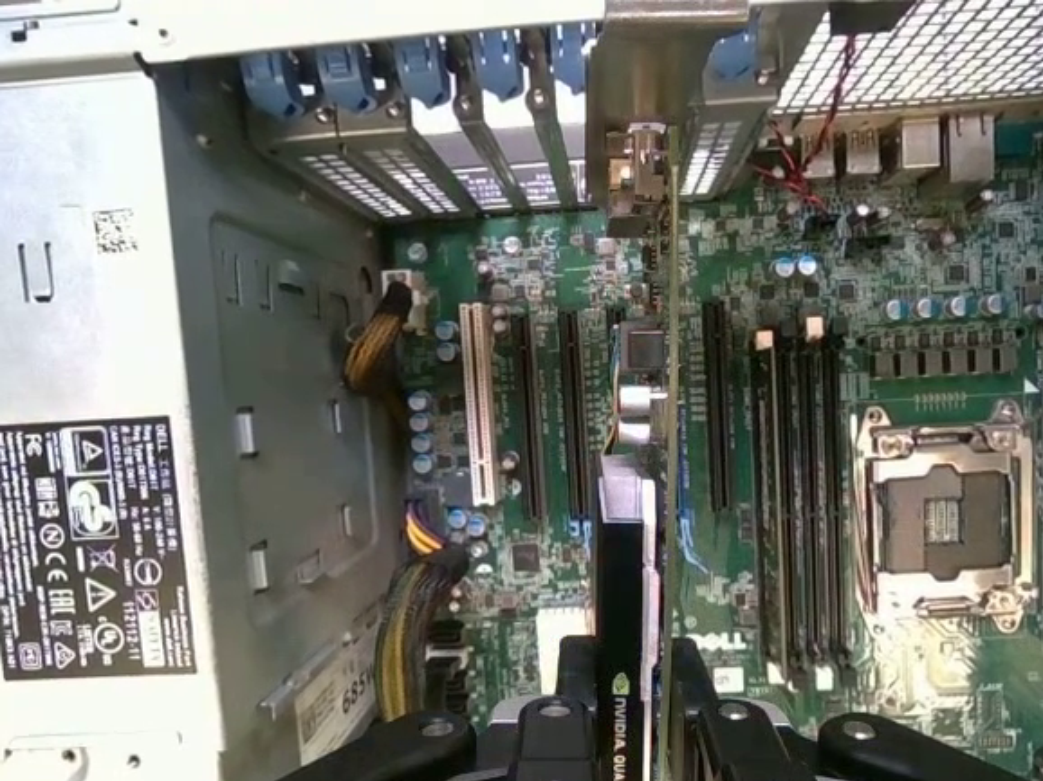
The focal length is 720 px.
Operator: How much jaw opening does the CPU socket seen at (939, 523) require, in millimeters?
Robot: 74
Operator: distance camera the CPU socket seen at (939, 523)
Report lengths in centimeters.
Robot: 30.5
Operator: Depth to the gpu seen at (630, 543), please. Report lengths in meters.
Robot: 0.133
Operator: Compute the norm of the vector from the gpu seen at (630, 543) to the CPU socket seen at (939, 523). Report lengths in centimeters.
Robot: 22.6
